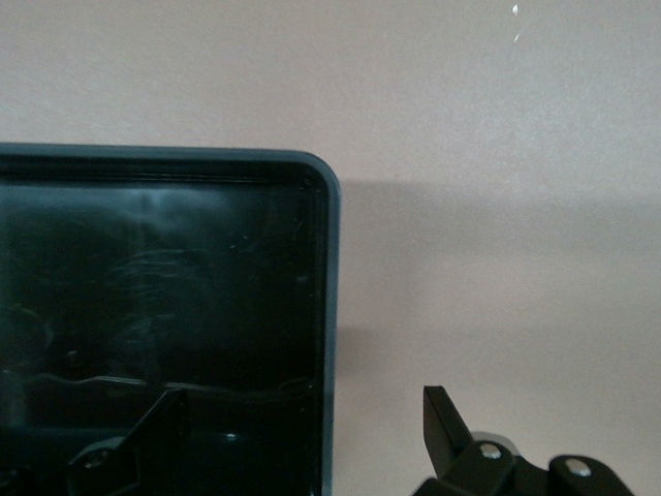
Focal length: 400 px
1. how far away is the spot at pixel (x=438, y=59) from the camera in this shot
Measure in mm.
Looks like 213 mm.
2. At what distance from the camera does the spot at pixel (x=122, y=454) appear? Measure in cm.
10.7 cm, roughly.
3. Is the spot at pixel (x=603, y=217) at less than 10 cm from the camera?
no
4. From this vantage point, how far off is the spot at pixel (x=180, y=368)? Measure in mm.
Roughly 237 mm.
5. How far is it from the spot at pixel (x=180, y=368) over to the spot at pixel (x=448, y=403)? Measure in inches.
roughly 6.6 in
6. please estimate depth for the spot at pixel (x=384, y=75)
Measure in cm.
The spot at pixel (x=384, y=75) sits about 21.5 cm away.
